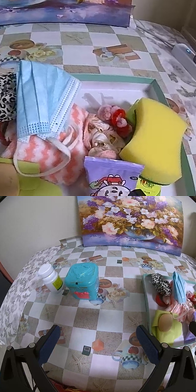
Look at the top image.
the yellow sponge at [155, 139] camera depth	8 in
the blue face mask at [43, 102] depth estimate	7 in
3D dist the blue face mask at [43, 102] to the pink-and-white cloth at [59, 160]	3 in
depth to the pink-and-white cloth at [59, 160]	8 in
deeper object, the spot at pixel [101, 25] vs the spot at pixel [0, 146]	The spot at pixel [101, 25]
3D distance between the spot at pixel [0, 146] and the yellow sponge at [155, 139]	8 in
